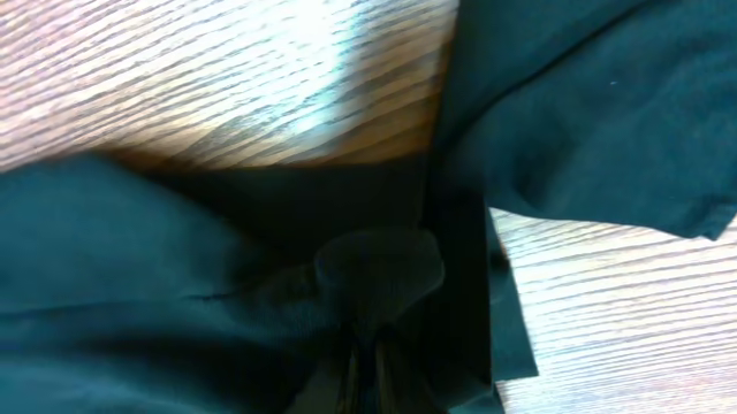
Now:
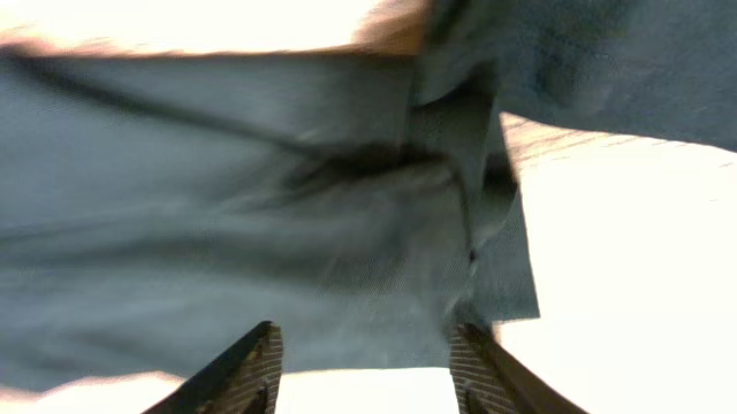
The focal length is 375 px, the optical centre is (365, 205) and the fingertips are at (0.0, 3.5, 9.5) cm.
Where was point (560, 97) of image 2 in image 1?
[535, 202]
